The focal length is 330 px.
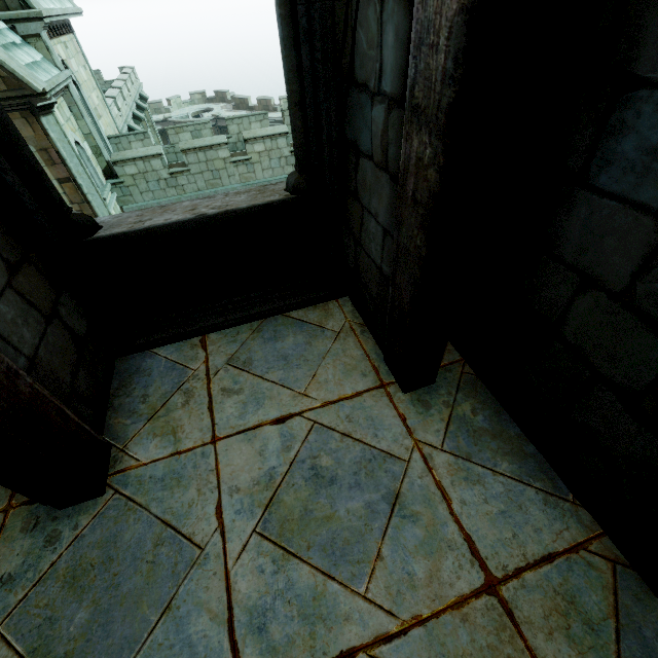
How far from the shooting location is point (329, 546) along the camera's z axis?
5.59 feet

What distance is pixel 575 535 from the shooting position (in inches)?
65.8

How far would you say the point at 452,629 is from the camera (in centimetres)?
146

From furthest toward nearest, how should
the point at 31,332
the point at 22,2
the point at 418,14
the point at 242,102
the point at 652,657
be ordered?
the point at 242,102 → the point at 22,2 → the point at 31,332 → the point at 652,657 → the point at 418,14

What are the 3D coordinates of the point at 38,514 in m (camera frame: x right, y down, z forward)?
(-1.68, 1.07, 1.90)

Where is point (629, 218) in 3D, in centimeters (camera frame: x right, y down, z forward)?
(108, -40, 118)

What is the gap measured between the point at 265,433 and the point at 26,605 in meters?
1.38

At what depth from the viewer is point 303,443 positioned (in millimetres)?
2100

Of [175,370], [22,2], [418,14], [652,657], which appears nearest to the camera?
[418,14]

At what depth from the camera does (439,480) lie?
6.21 feet

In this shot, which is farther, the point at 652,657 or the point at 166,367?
the point at 166,367

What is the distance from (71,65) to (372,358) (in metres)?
19.8

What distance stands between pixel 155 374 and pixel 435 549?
2.23 m

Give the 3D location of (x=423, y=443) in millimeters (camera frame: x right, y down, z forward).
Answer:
(586, 715, 2051)

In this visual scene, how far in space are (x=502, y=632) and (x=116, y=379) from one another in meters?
2.81

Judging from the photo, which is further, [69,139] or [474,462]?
[69,139]

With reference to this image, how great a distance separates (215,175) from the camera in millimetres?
15289

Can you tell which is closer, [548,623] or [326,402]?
[548,623]

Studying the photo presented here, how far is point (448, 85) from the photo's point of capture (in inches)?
42.6

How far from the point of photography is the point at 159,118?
42.7 metres

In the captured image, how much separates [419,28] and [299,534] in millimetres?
2267

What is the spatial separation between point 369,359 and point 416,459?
0.81 meters

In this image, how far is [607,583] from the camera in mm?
1532
